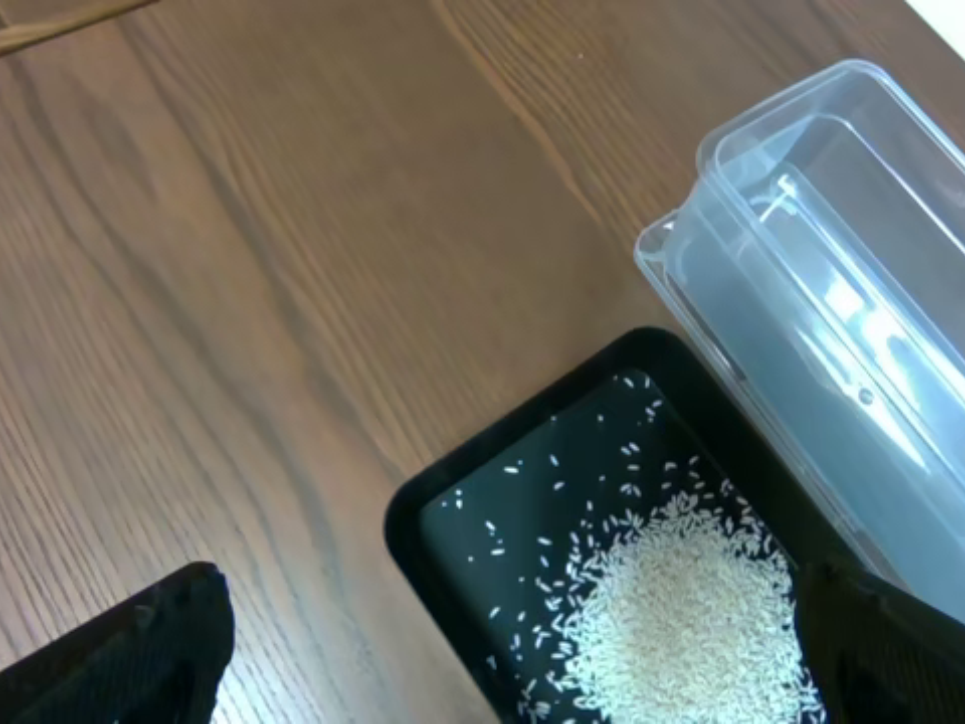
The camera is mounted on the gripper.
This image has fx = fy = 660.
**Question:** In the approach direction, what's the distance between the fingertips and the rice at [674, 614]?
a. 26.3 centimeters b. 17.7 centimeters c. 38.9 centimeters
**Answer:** b

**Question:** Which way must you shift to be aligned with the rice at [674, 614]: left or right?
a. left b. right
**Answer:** b

